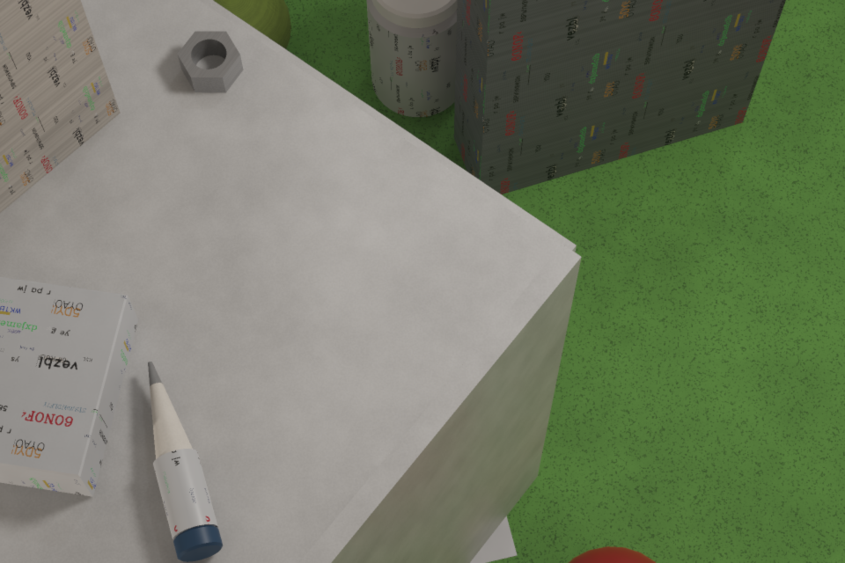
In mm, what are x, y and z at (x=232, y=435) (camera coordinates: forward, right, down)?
(661, -81, 66)

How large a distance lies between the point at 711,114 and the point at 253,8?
32.3 cm

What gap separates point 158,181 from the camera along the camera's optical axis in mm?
713

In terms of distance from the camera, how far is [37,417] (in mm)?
636

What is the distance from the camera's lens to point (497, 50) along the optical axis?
90.3 cm

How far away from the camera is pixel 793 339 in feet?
3.362

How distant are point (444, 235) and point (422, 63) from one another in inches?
13.84

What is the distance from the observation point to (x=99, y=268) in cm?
69.5

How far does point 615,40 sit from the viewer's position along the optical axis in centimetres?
93.7

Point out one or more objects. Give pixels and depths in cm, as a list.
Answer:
- nut (207, 47): 73.6 cm

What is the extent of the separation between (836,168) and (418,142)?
1.513ft

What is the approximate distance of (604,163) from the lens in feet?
3.542

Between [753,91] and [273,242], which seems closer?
[273,242]

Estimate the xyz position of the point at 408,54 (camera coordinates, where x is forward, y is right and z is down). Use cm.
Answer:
(102.0, -0.9, -15.0)

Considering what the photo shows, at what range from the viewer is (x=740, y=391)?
1010 millimetres

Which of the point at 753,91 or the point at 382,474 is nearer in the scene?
the point at 382,474

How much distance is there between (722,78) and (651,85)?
56 mm

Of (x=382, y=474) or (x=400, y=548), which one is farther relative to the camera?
(x=400, y=548)
